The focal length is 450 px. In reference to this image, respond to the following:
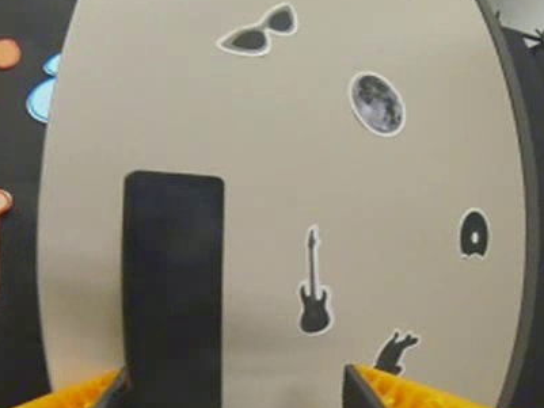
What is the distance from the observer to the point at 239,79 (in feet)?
0.563

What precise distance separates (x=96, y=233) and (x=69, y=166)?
0.028 m

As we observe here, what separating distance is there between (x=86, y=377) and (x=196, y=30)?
159mm

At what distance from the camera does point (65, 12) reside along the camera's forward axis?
0.729 metres

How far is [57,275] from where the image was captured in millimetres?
126

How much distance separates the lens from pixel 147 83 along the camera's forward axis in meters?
0.150

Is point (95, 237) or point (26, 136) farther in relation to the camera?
point (26, 136)

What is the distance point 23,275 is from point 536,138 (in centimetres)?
136.0

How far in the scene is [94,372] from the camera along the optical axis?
0.128 metres

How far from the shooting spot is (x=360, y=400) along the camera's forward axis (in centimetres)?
12.7

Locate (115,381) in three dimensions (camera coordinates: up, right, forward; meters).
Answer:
(-0.068, -0.051, 0.125)

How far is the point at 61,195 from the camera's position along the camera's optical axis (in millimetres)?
129

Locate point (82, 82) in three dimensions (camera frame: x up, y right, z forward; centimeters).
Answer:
(5.0, -6.7, 13.7)

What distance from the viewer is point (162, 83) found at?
6.04 inches

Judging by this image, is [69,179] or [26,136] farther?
[26,136]

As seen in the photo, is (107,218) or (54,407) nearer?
(54,407)

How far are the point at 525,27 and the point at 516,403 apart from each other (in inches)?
75.76
